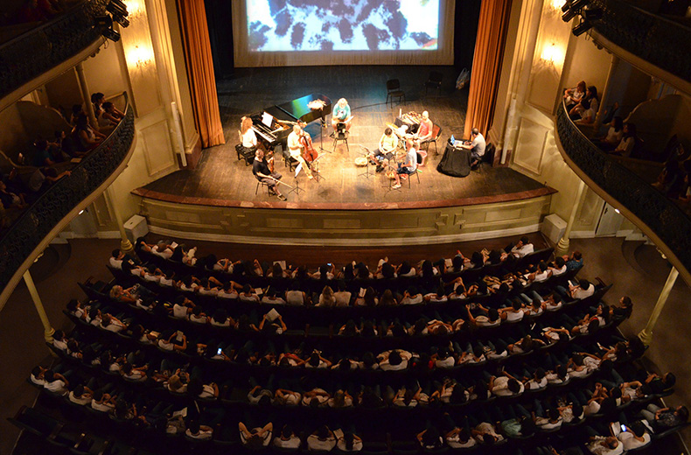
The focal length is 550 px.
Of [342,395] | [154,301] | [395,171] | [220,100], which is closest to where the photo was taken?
[342,395]

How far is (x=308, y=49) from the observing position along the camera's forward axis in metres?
16.8

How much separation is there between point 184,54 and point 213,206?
362cm

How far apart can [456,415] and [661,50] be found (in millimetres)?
5594

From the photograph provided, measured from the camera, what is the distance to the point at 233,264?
9.55 meters

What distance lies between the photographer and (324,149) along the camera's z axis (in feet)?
42.7

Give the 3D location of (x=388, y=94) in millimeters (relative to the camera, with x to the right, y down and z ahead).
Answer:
(1200, -3672, 15102)

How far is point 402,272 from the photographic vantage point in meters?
9.32

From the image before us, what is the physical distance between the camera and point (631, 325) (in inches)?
378

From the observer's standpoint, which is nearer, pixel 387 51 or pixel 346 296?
pixel 346 296

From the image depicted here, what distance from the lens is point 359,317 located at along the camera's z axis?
29.6 ft

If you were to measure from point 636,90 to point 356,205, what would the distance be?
5583mm

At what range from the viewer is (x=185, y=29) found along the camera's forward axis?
460 inches

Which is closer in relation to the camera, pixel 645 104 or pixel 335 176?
pixel 645 104

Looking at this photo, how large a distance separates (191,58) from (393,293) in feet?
22.8

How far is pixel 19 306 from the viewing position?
1022cm

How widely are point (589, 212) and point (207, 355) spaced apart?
7.95 meters

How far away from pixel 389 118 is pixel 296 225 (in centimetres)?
464

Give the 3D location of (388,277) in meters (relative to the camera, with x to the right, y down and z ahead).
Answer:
(0.74, 0.86, 9.30)

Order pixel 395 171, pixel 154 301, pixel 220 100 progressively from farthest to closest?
pixel 220 100, pixel 395 171, pixel 154 301

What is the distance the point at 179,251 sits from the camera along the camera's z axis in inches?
382

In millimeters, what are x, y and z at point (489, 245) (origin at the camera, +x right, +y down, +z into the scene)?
(2982, 372, 11297)

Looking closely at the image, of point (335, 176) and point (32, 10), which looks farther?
point (335, 176)
